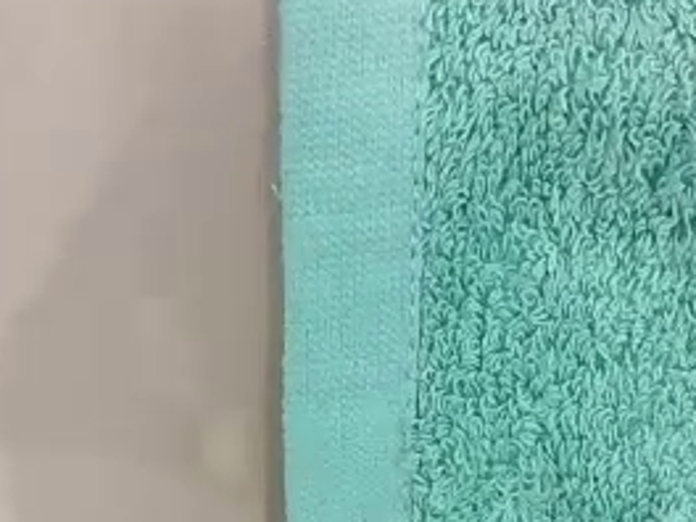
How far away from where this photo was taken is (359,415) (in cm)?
12.7

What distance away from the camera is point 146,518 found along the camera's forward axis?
0.432ft

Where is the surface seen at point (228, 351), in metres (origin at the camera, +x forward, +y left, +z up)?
(0.126, 0.016, -0.012)

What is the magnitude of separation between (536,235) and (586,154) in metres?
0.012

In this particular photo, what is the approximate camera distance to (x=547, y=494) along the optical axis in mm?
129

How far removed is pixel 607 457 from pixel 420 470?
26 millimetres

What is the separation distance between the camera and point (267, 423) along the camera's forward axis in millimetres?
128

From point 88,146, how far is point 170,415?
3.8 centimetres

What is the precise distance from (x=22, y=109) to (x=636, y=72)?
0.254 feet

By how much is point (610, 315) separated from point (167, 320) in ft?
0.193

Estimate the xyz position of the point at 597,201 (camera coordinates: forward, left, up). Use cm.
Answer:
(12.0, -3.2, 0.8)

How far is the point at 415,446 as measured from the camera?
0.421 feet

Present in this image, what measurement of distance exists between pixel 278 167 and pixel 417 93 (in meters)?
0.020

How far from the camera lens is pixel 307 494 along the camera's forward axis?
130 mm

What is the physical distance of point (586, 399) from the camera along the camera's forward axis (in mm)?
126

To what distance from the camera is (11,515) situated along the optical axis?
0.432 feet

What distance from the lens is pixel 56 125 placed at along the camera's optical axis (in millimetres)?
118

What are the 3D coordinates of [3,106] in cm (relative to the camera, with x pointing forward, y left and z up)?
(11.7, 4.4, 2.1)
